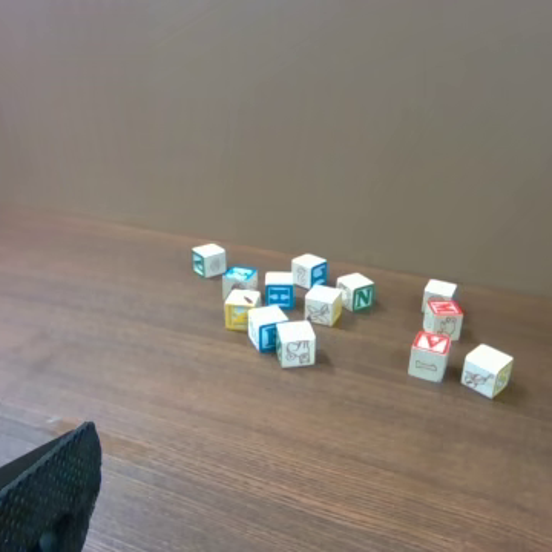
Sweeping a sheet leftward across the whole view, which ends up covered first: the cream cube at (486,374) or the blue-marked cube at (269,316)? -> the cream cube
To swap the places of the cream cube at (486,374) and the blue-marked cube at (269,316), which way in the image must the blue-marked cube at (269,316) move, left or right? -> right
